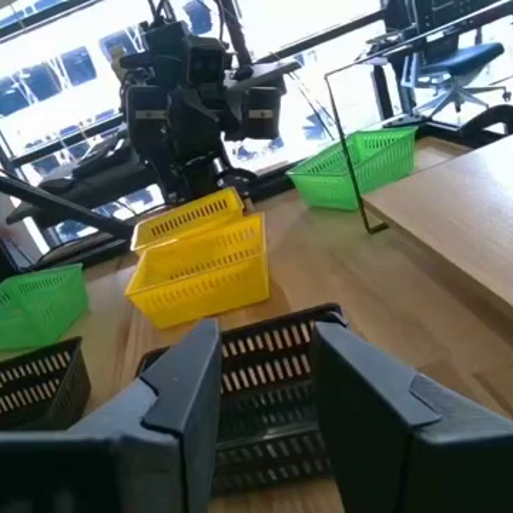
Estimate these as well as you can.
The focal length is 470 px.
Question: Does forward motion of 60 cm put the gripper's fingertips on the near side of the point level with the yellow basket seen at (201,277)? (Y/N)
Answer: N

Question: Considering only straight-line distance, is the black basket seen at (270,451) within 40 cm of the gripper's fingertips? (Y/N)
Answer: Y

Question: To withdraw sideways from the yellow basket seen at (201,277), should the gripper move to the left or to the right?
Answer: Right

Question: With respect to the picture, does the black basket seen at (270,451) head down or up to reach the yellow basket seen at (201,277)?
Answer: Up

